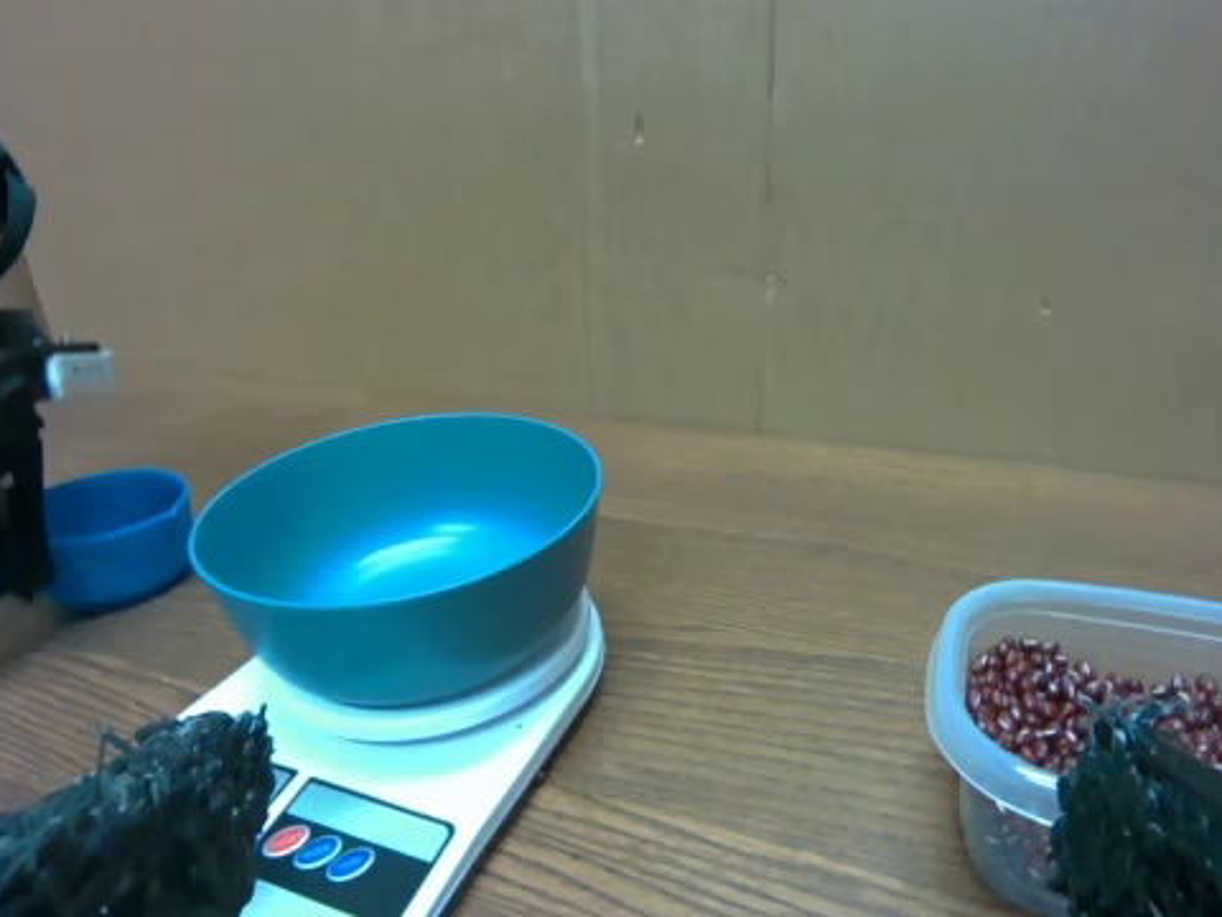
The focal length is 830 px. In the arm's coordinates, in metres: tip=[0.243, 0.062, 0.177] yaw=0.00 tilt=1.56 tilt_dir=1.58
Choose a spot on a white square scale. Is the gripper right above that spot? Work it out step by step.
White square scale: at (406, 780)
Going straight down, the gripper lands: below the image
Gap right in the image ~ -0.108 m
Gap up in the image ~ 0.158 m
Image right, in the arm's axes = (cos(yaw), sin(yaw)) = (cos(0.00), sin(0.00)) = (1.000, 0.000)
Image up, in the arm's axes = (-sin(yaw), cos(yaw)) = (0.000, 1.000)
Move = gap right * image right + gap up * image up = -0.108 * (1.000, 0.000) + 0.158 * (0.000, 1.000) = (-0.108, 0.158) m
Goal = tip + move = (0.243, 0.062) + (-0.108, 0.158) = (0.135, 0.220) m
Distance to move = sqrt((-0.108)**2 + 0.158**2) = 0.191 m
Lined up (within 0.02 m)? 0.191 >= 0.02, so no
